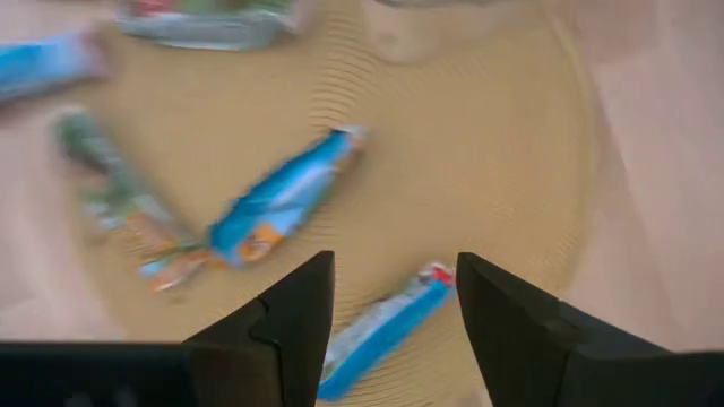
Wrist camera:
the blue granola bar near <381, 329> ↔ the spot at pixel <503, 72> distance (metres): 0.18
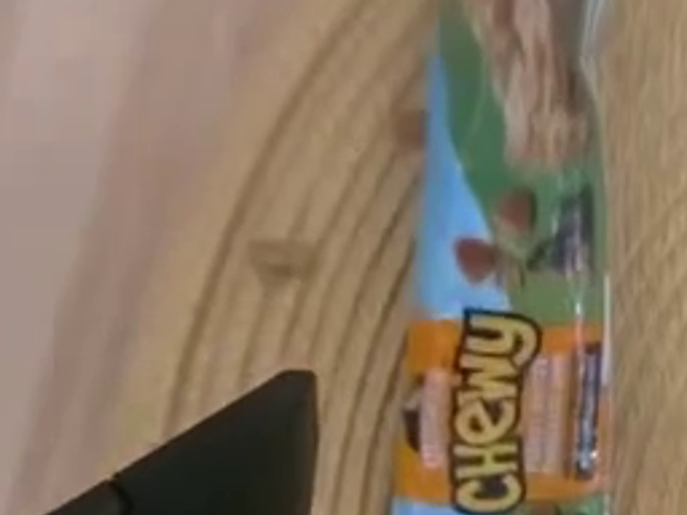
the orange label near <500, 422> ↔ the spot at pixel <291, 422> distance (metres): 0.06
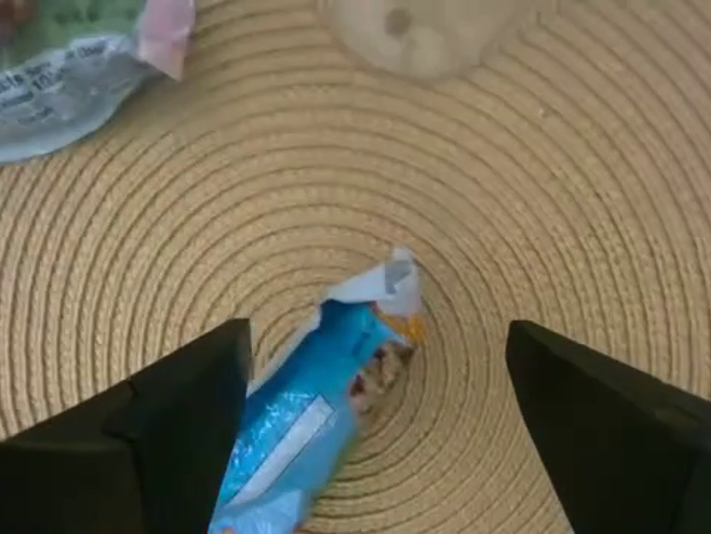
the spot at pixel <256, 459> ↔ the spot at pixel <154, 229> distance (metres): 0.07
